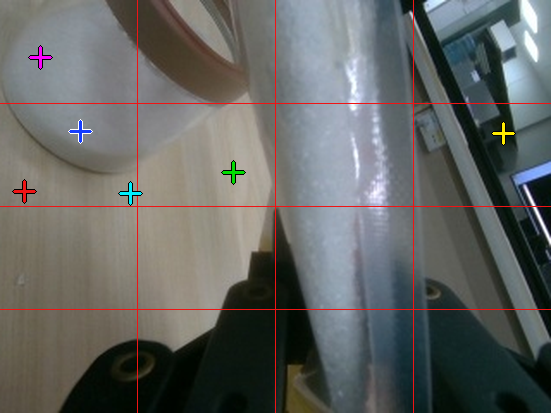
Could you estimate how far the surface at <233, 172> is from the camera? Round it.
~28 cm
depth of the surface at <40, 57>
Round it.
~15 cm
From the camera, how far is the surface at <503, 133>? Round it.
~333 cm
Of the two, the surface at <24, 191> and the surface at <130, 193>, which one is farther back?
the surface at <130, 193>
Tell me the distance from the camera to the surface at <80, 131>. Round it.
~16 cm
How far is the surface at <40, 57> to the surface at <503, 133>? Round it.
~389 cm
